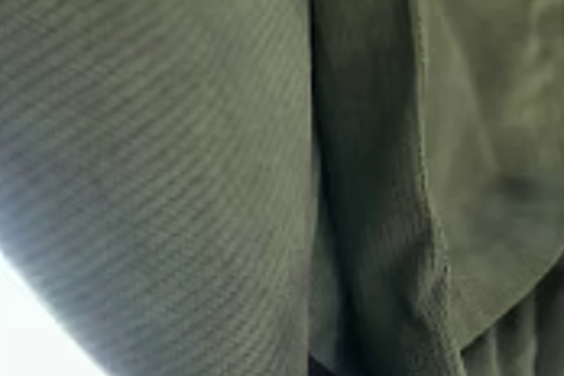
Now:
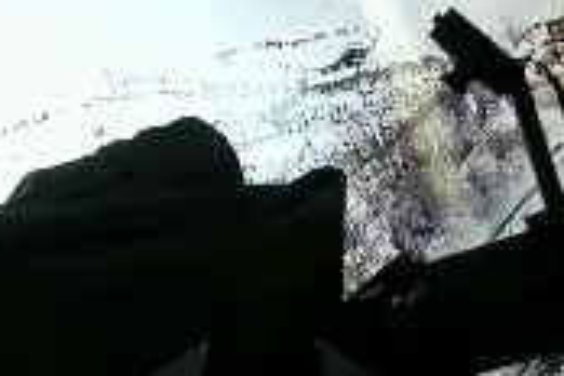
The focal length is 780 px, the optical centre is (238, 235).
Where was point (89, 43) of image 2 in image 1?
out of view
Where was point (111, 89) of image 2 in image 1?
out of view
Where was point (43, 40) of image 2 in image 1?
out of view
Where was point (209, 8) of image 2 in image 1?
out of view
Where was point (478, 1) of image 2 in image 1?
out of view
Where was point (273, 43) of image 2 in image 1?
out of view
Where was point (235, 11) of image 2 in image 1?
out of view
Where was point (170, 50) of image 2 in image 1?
out of view
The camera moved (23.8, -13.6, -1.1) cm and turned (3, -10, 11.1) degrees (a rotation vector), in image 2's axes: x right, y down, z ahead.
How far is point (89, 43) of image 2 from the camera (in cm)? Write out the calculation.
Match in image 1: out of view, so can't triangulate
Depth by eye ≈ 38.1 cm
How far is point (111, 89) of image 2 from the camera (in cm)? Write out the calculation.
Match in image 1: out of view, so can't triangulate
Depth by eye ≈ 38.5 cm
